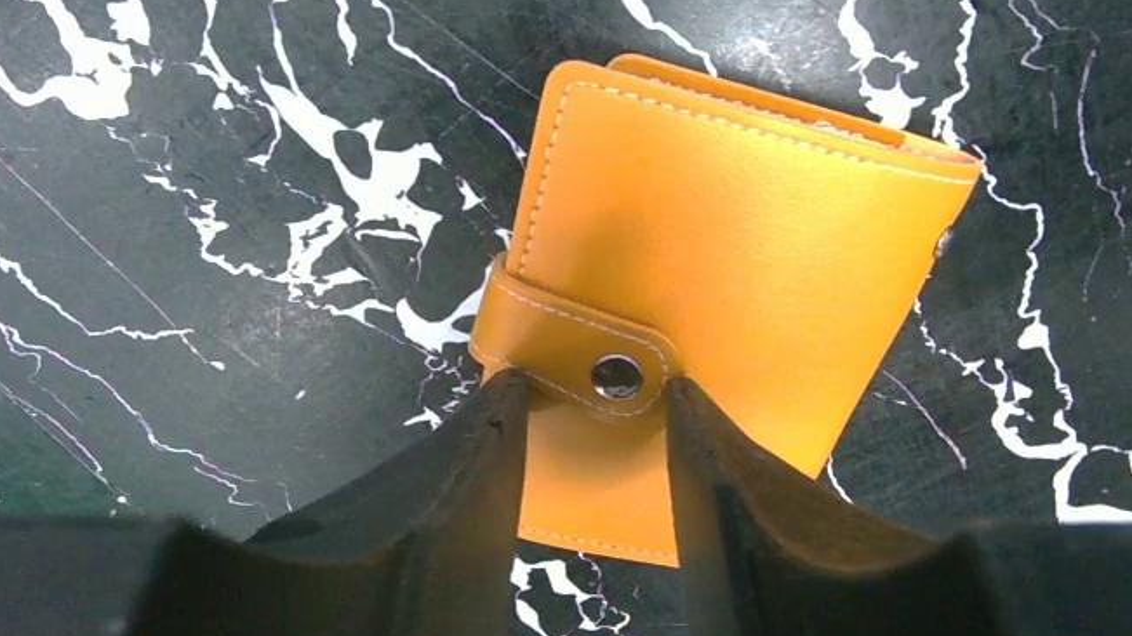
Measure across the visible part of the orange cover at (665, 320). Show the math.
Actual size: about 7.6 cm
Endpoints: (493, 269), (866, 380)
Apparent size = sqrt((866 - 493)^2 + (380 - 269)^2) = 389 px
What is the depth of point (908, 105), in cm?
14.3
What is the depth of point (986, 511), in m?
0.199
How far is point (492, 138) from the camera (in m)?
0.141
